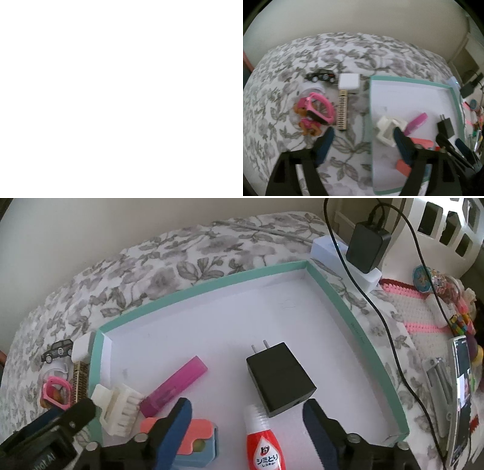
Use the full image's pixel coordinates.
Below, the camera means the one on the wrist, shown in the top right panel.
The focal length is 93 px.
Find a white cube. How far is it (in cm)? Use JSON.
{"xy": [349, 83], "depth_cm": 18.4}
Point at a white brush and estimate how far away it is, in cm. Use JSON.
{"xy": [387, 132], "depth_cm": 14.6}
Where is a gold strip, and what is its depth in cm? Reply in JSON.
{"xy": [342, 111], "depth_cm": 16.6}
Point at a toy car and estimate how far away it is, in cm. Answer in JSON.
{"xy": [321, 76], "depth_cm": 17.2}
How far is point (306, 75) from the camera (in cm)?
15.5
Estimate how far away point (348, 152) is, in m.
0.154
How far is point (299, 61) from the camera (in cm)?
24.9
